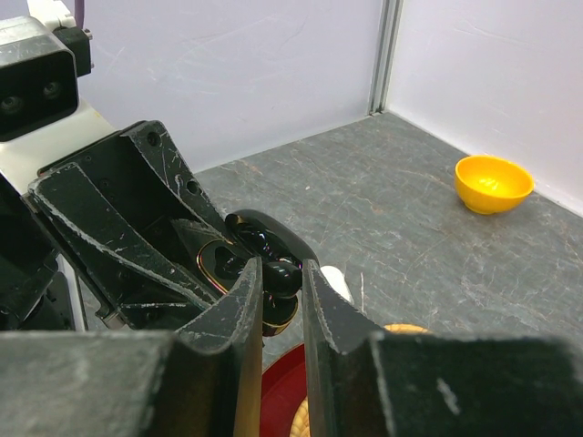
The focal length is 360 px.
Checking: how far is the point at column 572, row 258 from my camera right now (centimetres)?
49.5 centimetres
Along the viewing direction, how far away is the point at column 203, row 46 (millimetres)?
616 millimetres
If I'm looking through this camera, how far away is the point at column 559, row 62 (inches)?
21.4 inches
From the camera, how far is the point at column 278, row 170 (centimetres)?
66.4 centimetres
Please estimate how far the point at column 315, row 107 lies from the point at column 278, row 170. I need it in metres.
0.239 metres
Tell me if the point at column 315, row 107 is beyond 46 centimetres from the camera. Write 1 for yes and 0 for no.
1
